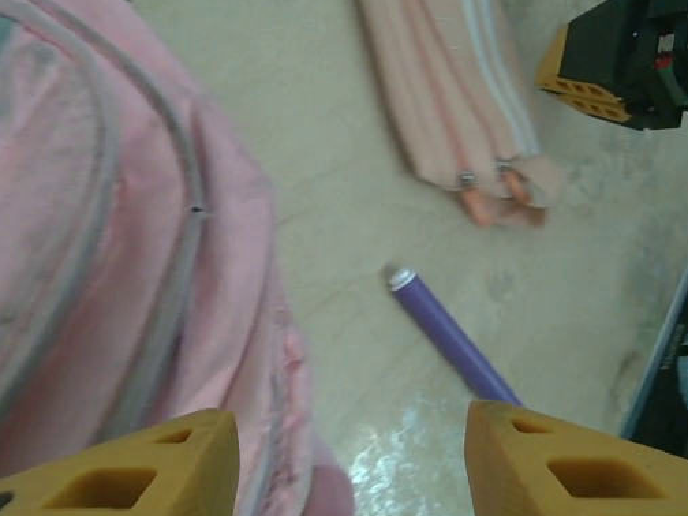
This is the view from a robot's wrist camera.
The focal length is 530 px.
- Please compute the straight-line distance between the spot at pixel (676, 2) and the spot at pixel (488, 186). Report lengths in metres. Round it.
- Estimated: 0.13 m.
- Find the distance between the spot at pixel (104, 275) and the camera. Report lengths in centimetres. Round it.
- Close to 15 cm.
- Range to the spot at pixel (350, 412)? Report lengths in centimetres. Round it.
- Roughly 25 cm.
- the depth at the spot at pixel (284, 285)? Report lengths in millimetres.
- I'd say 256 mm.
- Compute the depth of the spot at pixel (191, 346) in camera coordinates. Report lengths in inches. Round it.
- It's 6 in away.
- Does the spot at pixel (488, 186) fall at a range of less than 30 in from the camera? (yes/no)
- Yes.
